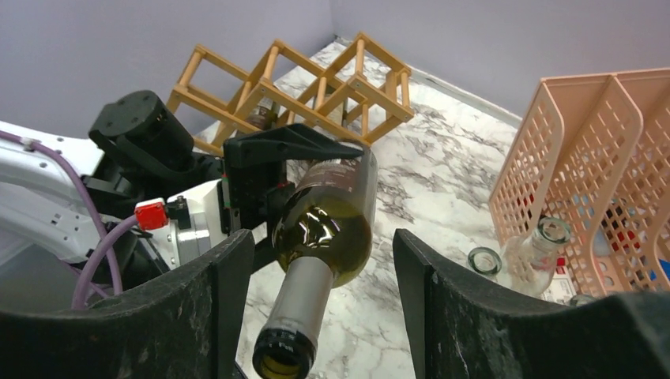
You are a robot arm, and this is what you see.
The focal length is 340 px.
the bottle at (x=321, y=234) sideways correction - 0.2 in to the left
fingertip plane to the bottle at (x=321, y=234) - 1.7 in
